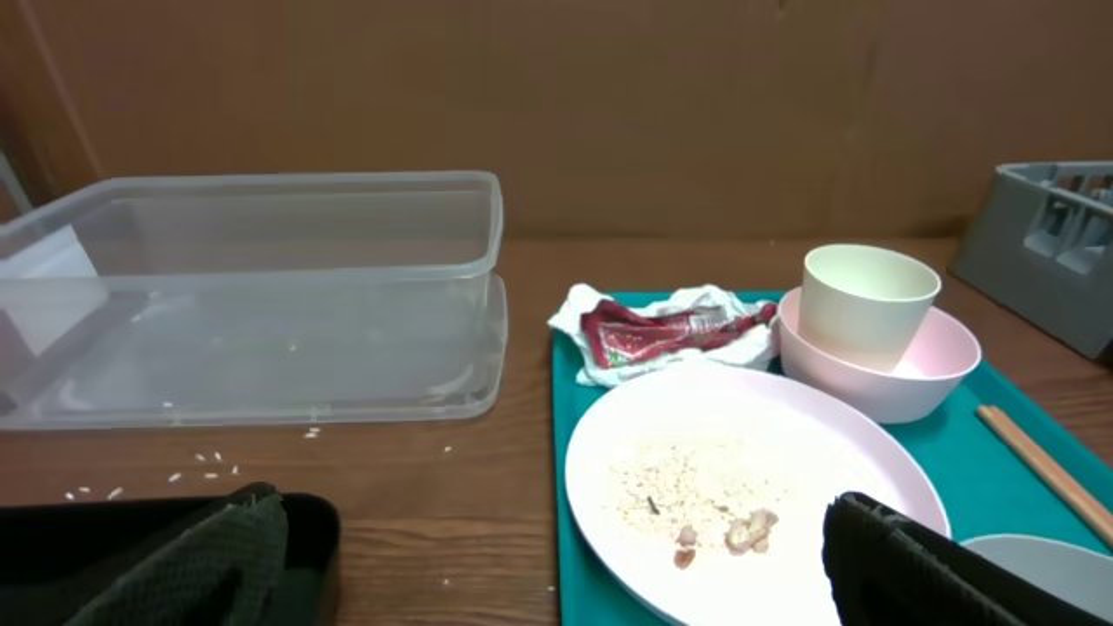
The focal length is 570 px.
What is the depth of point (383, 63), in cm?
52.0
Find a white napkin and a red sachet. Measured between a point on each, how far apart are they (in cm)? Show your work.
White napkin: pixel (752, 350), depth ~ 37.8 cm
Red sachet: pixel (632, 338), depth ~ 38.5 cm
Difference in the image plane ~ 8.0 cm
Depth difference = 38.5 - 37.8 = 0.7 cm
Distance = sqrt(difference in the image plane**2 + depth difference**2) = sqrt(8.0**2 + 0.7**2) = 8.0 cm
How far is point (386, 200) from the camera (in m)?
0.468
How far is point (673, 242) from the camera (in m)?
0.608
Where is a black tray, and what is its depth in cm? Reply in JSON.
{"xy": [59, 538], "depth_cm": 25.5}
